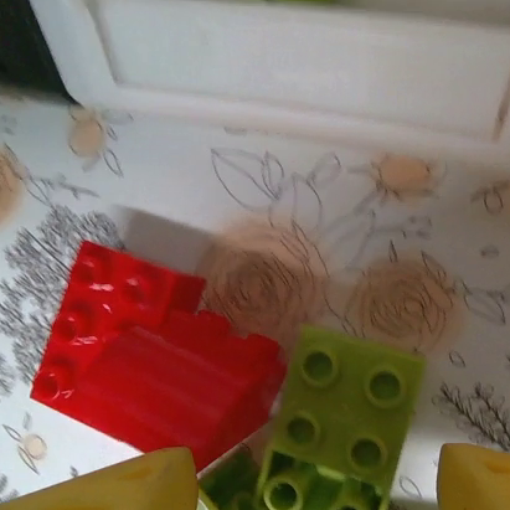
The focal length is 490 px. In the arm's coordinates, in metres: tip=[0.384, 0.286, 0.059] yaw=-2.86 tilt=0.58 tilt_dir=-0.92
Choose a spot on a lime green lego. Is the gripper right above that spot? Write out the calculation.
Lime green lego: pixel (341, 423)
Where the gripper would land: (337, 443)
Offset right in the picture: about 0.001 m
Offset up in the picture: about 0.005 m
Picture right, in the arm's axes = (cos(yaw), sin(yaw)) = (cos(-2.86), sin(-2.86)) = (-0.961, -0.278)
Picture up, in the arm's axes = (-sin(yaw), cos(yaw)) = (0.278, -0.961)
Move = offset right * picture right + offset up * picture up = 0.001 * (-0.961, -0.278) + 0.005 * (0.278, -0.961) = (0.000, -0.005) m
Target = tip + move = (0.384, 0.286) + (0.000, -0.005) = (0.384, 0.281) m
Length of the move = sqrt(0.000^2 + (-0.005)^2) = 0.005 m
Lined up (within 0.02 m)? 0.005 < 0.02, so yes
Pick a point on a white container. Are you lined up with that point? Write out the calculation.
White container: pixel (488, 73)
Where the gripper would land: (337, 443)
Offset right in the picture: about 0.035 m
Offset up in the picture: about 0.074 m
Picture right, in the arm's axes = (cos(yaw), sin(yaw)) = (cos(-2.86), sin(-2.86)) = (-0.961, -0.278)
Picture up, in the arm's axes = (-sin(yaw), cos(yaw)) = (0.278, -0.961)
Move = offset right * picture right + offset up * picture up = 0.035 * (-0.961, -0.278) + 0.074 * (0.278, -0.961) = (-0.013, -0.081) m
Target = tip + move = (0.384, 0.286) + (-0.013, -0.081) = (0.371, 0.205) m
Length of the move = sqrt((-0.013)^2 + (-0.081)^2) = 0.082 m
Lined up (within 0.02 m)? 0.082 >= 0.02, so no
